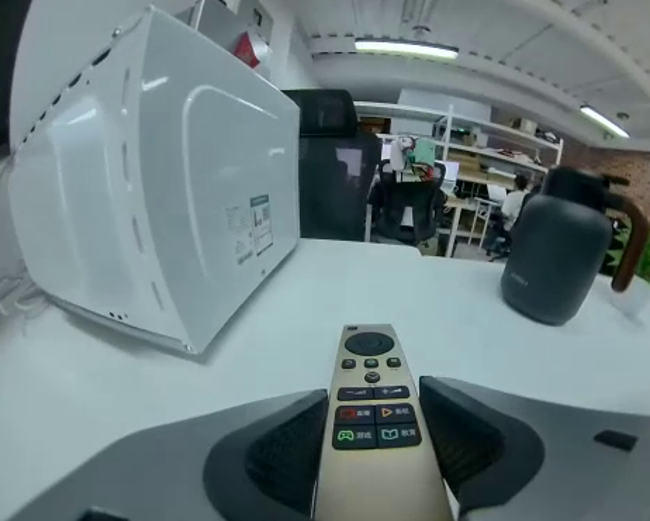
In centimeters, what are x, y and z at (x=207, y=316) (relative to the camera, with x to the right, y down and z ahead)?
(-10.4, 4.7, 17.8)

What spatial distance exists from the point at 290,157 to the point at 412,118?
11.380 ft

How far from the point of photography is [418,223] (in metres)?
1.616

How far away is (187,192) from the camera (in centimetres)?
14.9

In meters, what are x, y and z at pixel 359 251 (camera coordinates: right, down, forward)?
(0.066, -0.018, 0.409)

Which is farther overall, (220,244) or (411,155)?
(411,155)

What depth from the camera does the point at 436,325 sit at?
207 mm

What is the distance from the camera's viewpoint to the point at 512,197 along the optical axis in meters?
1.852

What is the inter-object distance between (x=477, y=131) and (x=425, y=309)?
3547 millimetres

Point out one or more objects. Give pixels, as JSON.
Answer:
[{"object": "remote", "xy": [372, 400]}]

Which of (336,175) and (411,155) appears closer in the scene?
(336,175)

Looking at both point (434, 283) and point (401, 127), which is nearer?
point (434, 283)

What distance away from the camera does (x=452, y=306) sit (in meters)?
0.244

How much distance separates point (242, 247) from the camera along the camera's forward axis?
0.230 meters

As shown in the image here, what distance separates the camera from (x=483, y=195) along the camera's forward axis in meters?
2.646

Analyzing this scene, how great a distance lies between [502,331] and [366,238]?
1.982 m

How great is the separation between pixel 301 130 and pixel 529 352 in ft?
2.833

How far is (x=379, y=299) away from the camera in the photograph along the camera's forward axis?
0.844 feet
